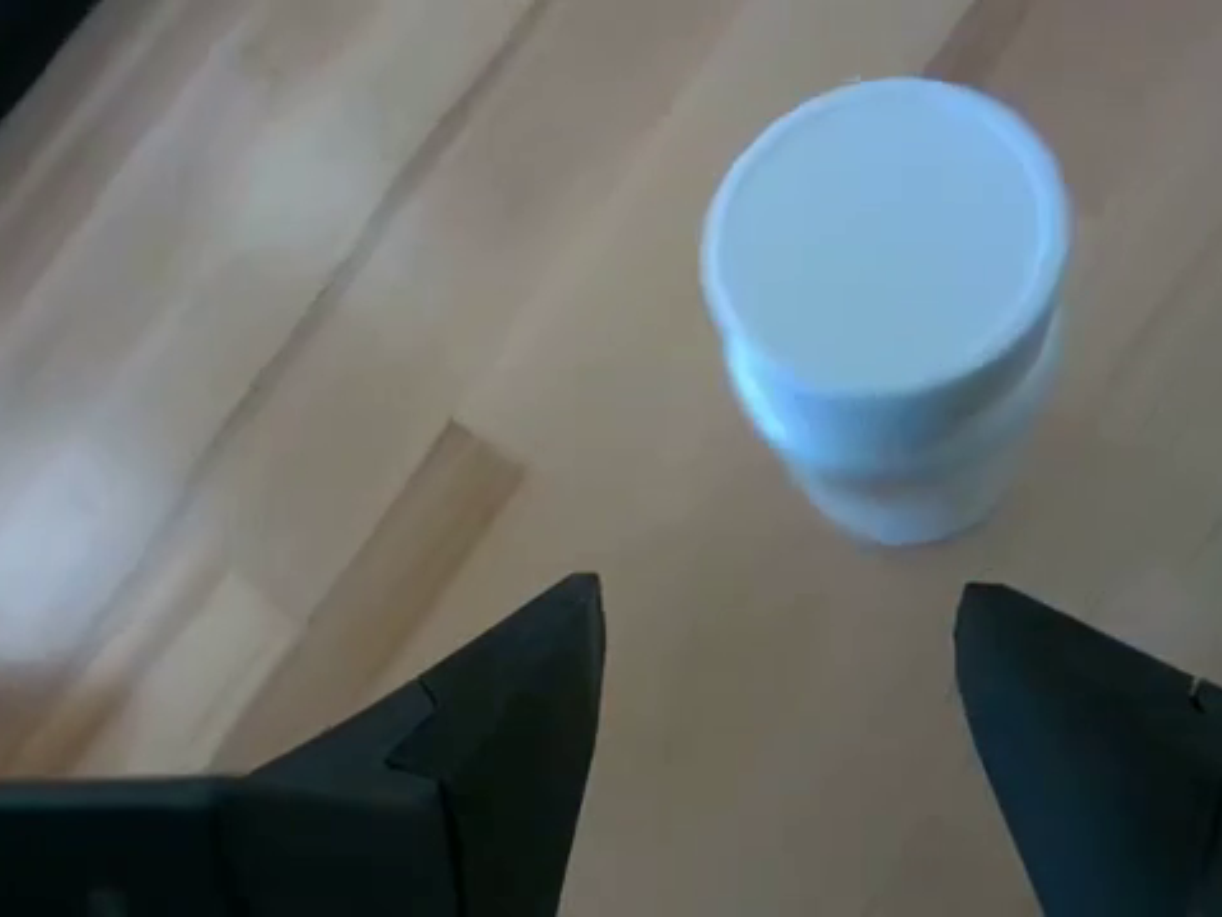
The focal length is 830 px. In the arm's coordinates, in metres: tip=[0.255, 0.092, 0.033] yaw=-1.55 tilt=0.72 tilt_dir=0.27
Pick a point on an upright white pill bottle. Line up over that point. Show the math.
Upright white pill bottle: at (887, 291)
Spot straight below the gripper: (808, 644)
Error right in the picture ≈ 0.016 m
Error up in the picture ≈ 0.023 m
Picture right, in the arm's axes = (cos(yaw), sin(yaw)) = (cos(-1.55), sin(-1.55)) = (0.021, -1.000)
Picture up, in the arm's axes = (-sin(yaw), cos(yaw)) = (1.000, 0.021)
Move = error right × picture right + error up × picture up = 0.016 × (0.021, -1.000) + 0.023 × (1.000, 0.021) = (0.023, -0.016) m
Goal = tip + move = (0.255, 0.092) + (0.023, -0.016) = (0.278, 0.076) m
Length of the move = √(0.023² + (-0.016)²) = 0.028 m
Lined up before moving (within 0.02 m)? 0.028 ≥ 0.02, so no
